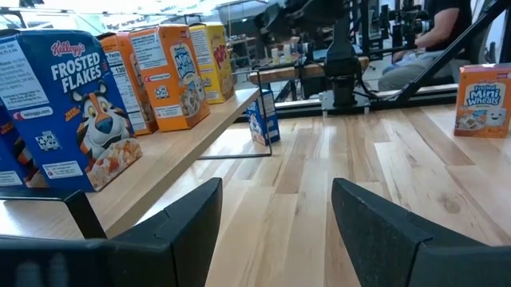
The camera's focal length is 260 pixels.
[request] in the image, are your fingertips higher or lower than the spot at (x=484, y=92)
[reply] lower
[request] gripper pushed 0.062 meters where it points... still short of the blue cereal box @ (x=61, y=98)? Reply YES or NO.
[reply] YES
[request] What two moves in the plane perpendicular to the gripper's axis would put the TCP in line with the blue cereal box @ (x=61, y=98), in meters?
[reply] 0.151 meters to the left, 0.025 meters up
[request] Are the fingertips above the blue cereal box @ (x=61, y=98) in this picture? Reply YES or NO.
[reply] NO
